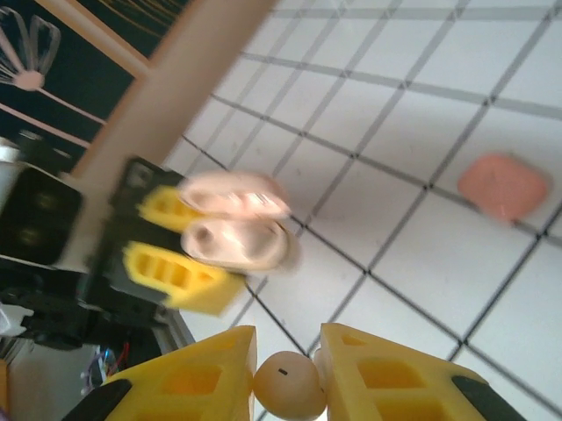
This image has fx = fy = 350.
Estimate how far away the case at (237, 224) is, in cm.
15.0
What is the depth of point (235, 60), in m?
0.693
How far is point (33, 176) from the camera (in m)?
0.153
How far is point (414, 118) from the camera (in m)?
0.371
